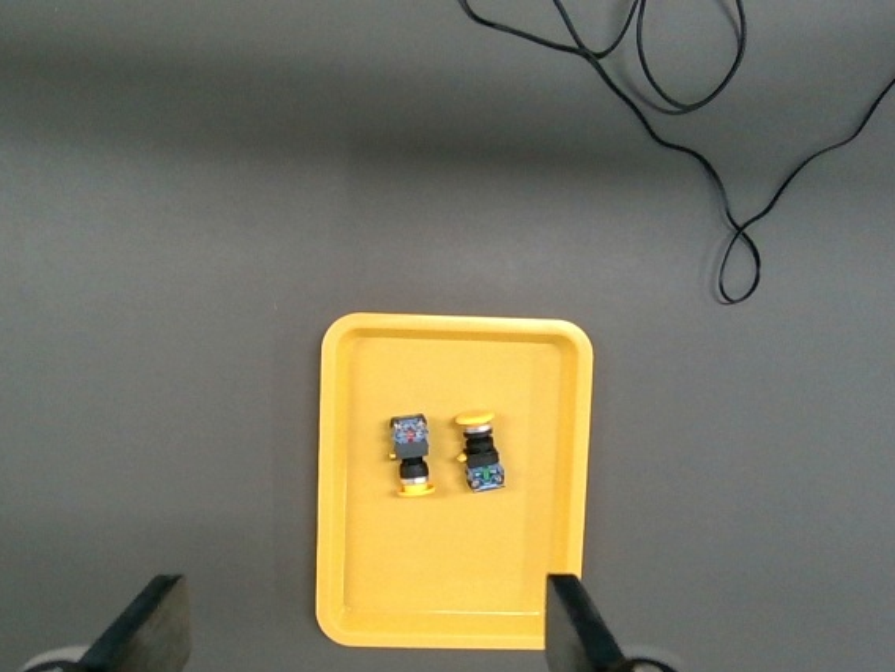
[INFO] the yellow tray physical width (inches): 10.5
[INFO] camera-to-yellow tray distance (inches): 25.1
